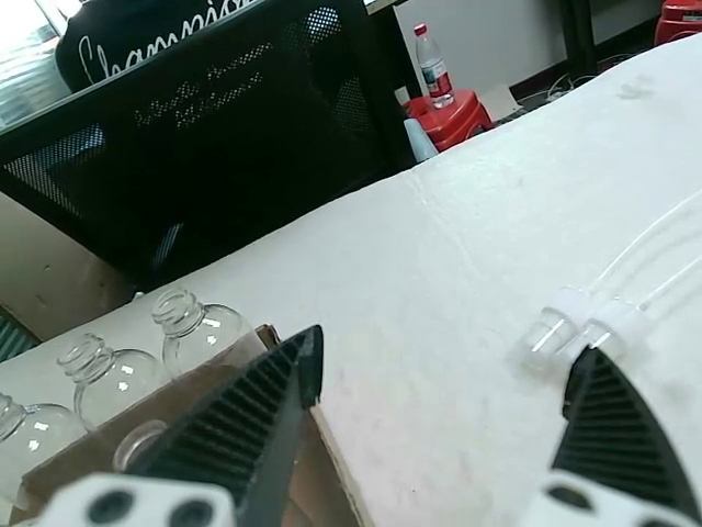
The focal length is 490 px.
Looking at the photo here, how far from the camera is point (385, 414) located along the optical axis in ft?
0.924

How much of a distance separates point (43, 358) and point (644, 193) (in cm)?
57.3

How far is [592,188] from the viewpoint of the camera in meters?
0.359

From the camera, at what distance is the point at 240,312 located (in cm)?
42.4

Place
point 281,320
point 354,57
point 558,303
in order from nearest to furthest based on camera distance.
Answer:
1. point 558,303
2. point 281,320
3. point 354,57

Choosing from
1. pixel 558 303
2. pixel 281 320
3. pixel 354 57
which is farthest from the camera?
pixel 354 57

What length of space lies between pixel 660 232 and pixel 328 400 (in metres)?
0.227

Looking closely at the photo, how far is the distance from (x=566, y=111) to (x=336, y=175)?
0.330 meters

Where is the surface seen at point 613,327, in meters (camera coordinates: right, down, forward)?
(0.127, 0.032, 0.249)

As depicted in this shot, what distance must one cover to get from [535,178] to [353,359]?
208 mm

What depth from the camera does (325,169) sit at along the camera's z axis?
68.3cm

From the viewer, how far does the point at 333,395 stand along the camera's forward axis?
0.309 metres

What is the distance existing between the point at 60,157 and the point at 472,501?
0.554 m

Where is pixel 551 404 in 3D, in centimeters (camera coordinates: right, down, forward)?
(9.4, 6.9, 24.6)

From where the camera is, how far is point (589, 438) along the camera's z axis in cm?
8.6

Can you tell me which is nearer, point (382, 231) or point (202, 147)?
point (382, 231)

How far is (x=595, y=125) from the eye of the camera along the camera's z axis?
0.419 metres

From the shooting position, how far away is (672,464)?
0.259 ft

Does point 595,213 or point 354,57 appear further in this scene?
point 354,57

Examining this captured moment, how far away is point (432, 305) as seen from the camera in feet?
1.093

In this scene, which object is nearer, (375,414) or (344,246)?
(375,414)

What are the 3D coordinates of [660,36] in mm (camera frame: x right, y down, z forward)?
(852, -645, 1402)

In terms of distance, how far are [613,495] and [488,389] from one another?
0.202 meters
